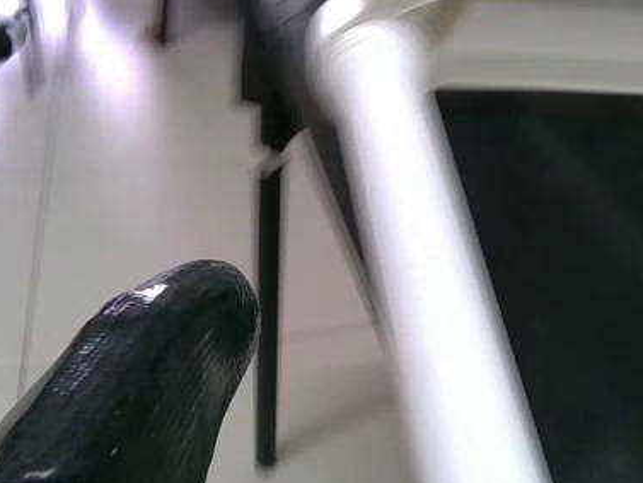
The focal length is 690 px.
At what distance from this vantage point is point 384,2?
0.28m

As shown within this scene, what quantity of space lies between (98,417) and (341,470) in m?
0.86

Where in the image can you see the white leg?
(442, 408)

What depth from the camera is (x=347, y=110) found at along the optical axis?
0.883 ft

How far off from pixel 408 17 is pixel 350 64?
0.04m

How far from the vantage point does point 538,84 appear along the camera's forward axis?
303mm

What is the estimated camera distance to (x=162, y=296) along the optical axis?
86mm

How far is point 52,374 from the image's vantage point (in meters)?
0.07

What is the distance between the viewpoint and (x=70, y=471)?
6.2 centimetres

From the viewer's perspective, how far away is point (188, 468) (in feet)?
0.27

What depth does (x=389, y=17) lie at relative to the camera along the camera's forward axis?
0.937ft

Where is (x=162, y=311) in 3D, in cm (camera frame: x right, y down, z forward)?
(-1.8, 0.8, 8.3)

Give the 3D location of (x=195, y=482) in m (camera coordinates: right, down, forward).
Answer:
(-0.015, 0.029, 0.086)
